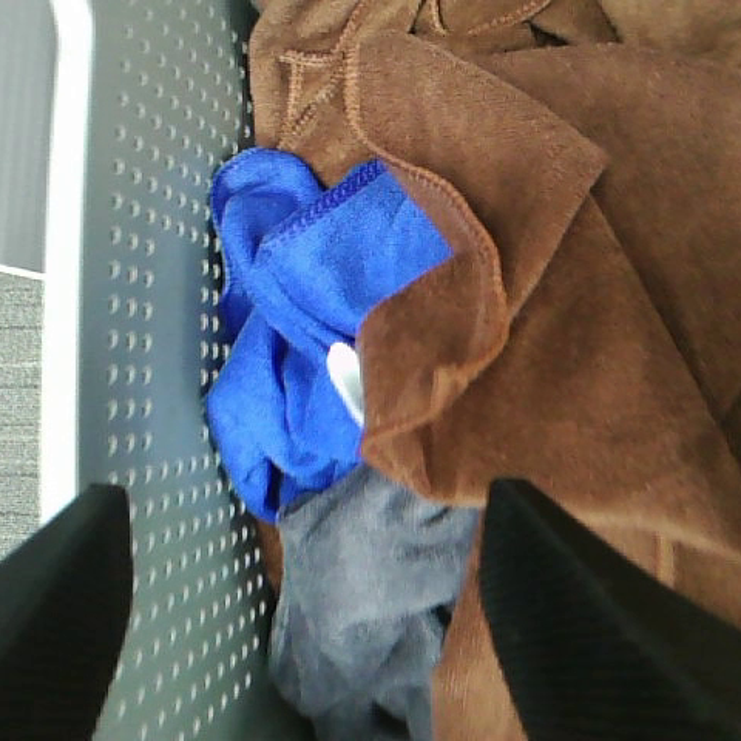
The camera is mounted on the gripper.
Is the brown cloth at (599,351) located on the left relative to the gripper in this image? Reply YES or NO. NO
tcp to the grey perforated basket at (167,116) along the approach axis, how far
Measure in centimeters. 16.2 centimeters
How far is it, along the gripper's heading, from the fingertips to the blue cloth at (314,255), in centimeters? 14.7 centimeters
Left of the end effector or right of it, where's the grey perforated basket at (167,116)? Left
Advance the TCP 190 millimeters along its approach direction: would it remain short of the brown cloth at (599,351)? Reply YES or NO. NO
